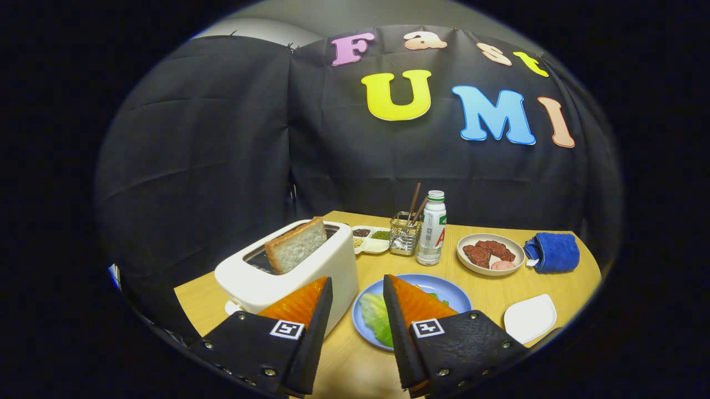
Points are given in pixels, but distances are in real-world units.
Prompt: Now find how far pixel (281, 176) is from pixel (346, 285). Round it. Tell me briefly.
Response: About 75 centimetres.

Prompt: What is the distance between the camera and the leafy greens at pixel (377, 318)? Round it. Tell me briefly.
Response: It's 23 centimetres away.

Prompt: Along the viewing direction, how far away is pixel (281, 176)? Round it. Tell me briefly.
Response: 84 centimetres, roughly.

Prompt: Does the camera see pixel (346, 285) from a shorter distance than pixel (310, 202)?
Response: yes

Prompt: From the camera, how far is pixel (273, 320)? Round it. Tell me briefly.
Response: Maybe 6 centimetres.

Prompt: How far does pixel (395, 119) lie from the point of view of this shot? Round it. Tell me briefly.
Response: 65 centimetres or so.

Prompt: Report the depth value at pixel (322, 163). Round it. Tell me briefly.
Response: It's 81 centimetres away.

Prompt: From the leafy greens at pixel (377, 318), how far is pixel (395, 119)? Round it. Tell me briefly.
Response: Just about 74 centimetres.

